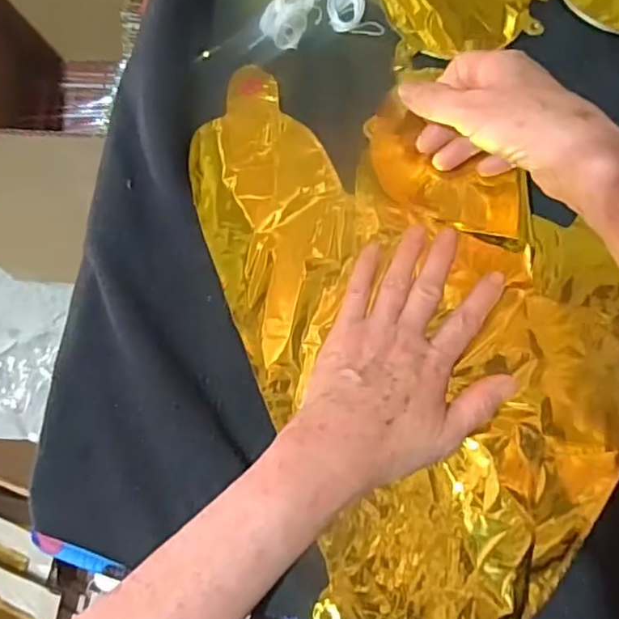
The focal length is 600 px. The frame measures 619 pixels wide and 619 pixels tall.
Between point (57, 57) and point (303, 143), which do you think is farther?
point (57, 57)

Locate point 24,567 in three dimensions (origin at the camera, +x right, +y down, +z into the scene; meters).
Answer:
(-0.373, 0.336, 0.827)

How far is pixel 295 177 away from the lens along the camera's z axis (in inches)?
17.45

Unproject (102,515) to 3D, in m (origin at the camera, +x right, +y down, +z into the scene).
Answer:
(-0.125, 0.123, 0.378)

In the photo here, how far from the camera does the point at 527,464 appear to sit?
37.9 centimetres

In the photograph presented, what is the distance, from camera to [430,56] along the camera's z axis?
1.526ft

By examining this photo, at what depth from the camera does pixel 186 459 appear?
387 mm

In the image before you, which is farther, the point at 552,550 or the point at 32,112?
the point at 32,112

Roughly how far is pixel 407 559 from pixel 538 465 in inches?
3.87

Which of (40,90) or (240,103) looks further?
(40,90)

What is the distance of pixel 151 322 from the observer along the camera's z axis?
414 millimetres

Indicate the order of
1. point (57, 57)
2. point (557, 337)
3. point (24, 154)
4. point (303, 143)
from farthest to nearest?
point (24, 154) → point (57, 57) → point (303, 143) → point (557, 337)

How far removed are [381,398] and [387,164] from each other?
17.7 centimetres

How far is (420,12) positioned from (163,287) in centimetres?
30.8

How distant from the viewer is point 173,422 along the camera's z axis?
1.293ft

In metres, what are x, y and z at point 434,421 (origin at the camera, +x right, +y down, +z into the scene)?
(0.075, 0.066, 0.367)

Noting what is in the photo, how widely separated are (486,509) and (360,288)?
157 millimetres

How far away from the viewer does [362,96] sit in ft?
1.521

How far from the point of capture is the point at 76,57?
1103 millimetres

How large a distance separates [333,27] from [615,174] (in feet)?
0.928

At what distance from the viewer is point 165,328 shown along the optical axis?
0.413 metres

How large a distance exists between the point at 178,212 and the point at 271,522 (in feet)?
0.731

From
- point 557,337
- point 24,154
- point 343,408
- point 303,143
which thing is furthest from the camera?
point 24,154
